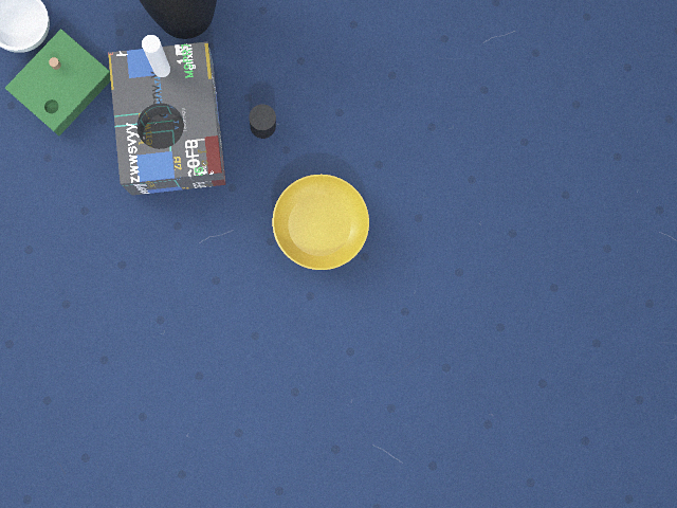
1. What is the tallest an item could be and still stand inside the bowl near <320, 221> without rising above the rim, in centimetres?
1.7
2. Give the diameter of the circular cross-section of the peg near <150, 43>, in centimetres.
1.4
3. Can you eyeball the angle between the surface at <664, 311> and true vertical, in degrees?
90
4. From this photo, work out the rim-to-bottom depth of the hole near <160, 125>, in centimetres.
2.8
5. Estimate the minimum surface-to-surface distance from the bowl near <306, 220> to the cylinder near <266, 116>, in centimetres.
5.1
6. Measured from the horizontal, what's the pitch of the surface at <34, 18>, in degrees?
0
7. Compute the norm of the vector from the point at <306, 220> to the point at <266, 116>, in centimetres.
9.7
